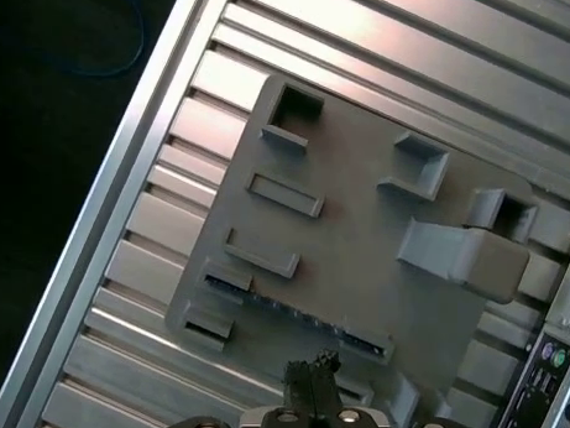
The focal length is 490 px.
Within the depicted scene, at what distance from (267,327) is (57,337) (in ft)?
0.531

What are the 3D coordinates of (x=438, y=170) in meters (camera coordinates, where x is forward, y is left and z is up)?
(0.332, -0.104, 0.030)

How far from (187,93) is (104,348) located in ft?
0.671

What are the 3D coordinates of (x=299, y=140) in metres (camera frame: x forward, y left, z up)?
(0.327, -0.010, 0.049)

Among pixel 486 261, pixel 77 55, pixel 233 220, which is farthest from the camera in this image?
pixel 77 55

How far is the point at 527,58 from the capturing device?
0.371 m

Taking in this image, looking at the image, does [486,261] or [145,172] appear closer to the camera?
[486,261]

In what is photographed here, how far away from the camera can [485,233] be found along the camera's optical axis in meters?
0.230

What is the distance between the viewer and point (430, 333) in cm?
37.2

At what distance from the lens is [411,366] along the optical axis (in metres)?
0.372

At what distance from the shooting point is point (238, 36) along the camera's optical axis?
36.9 centimetres

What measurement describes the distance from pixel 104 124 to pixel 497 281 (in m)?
1.116

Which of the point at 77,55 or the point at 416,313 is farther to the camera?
the point at 77,55

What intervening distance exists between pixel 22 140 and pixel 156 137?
981 mm

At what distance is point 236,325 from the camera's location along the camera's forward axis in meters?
0.369

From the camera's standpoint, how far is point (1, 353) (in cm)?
118.3

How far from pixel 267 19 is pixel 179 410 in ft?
1.003

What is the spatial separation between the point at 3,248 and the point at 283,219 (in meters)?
1.066

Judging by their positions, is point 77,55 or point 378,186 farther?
point 77,55

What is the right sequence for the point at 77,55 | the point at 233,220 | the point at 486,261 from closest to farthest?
1. the point at 486,261
2. the point at 233,220
3. the point at 77,55

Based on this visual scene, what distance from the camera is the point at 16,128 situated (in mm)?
1177

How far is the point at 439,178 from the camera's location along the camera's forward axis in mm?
328

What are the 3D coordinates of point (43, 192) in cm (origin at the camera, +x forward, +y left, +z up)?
(117.6, 58.6, 5.3)
